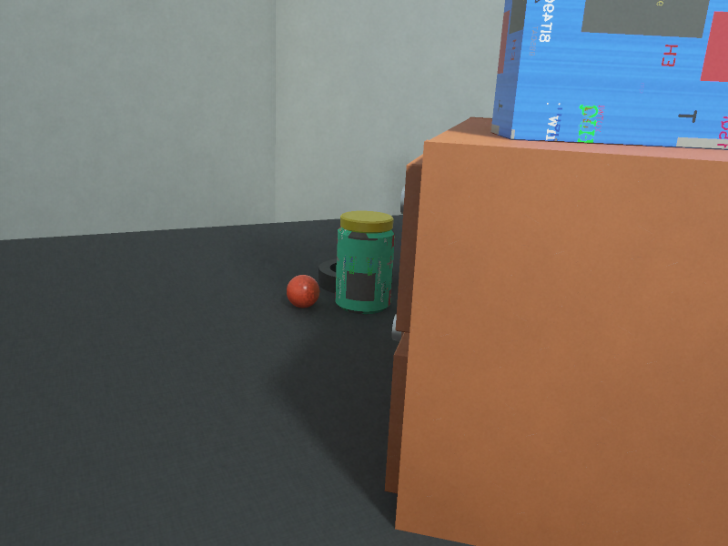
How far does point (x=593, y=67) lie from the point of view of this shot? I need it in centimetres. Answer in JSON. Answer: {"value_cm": 34.8}
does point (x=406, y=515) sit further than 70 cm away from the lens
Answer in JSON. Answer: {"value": false}
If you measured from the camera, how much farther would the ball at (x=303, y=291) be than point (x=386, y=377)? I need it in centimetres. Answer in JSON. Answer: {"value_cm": 14.9}
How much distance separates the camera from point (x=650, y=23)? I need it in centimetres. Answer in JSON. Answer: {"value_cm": 34.1}
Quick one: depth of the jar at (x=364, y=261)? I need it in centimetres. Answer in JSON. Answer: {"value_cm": 73.0}
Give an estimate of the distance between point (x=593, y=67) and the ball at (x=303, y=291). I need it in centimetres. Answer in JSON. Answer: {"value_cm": 47.2}
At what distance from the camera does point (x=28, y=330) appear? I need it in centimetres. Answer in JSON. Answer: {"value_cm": 66.2}
